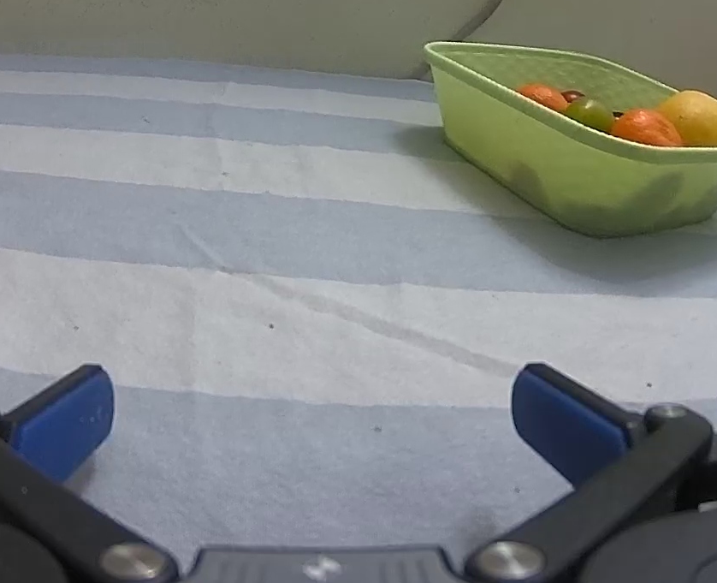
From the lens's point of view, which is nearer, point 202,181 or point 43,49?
point 202,181

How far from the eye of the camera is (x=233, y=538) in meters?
0.145

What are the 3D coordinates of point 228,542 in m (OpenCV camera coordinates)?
(-0.030, 0.061, 0.144)

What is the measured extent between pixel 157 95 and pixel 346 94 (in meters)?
0.135

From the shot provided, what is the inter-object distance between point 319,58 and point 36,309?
0.368 meters

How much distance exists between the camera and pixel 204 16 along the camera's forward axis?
0.464m

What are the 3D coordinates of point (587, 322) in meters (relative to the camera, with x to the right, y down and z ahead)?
(0.089, 0.013, 0.238)

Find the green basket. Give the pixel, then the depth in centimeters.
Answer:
(589,157), 26.3 centimeters

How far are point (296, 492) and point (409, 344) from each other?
2.86 inches

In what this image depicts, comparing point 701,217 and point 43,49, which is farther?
point 43,49

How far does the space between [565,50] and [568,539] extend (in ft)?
1.767

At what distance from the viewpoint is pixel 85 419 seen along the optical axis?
0.123 m

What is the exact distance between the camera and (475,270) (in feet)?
0.849

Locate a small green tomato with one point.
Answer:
(593, 112)

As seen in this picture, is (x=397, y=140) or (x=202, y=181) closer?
(x=202, y=181)

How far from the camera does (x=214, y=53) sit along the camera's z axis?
484 millimetres

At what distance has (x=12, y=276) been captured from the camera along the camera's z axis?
0.209m

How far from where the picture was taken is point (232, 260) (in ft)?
0.784

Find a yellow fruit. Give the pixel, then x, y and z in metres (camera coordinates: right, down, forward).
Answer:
[704,119], at (0.192, -0.089, 0.307)

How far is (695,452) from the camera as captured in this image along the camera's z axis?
3.21 inches

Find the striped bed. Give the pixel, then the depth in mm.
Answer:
(135, 252), 234 mm
